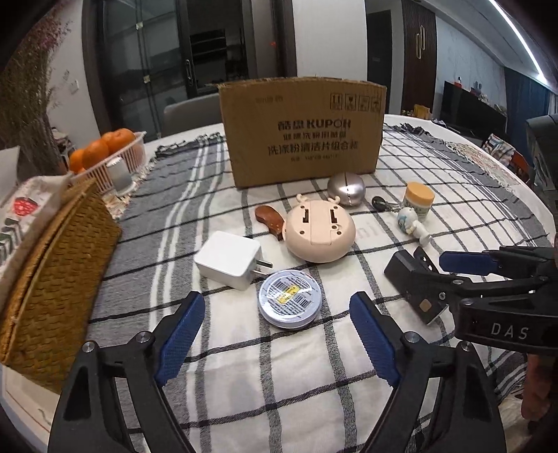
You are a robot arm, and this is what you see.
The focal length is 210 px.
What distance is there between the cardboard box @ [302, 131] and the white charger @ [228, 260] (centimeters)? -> 18.8 centimeters
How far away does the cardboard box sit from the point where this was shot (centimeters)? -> 25.3 centimeters
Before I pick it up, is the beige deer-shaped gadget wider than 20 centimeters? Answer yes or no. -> no
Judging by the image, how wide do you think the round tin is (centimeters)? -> 4.8 centimeters
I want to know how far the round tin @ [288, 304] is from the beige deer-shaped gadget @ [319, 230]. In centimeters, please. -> 7.2 centimeters
